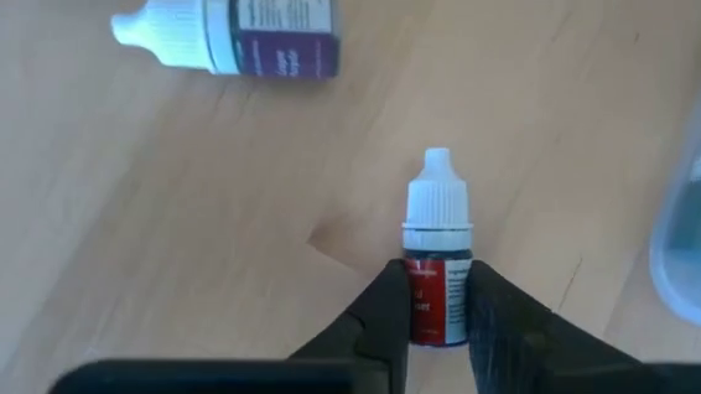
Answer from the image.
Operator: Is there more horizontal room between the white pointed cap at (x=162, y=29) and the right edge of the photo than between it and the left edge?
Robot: Yes.
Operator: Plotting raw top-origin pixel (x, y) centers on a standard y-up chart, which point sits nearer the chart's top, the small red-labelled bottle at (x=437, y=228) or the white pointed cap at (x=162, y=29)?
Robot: The small red-labelled bottle.
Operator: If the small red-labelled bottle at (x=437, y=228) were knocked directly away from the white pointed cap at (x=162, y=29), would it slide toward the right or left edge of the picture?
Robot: Right.
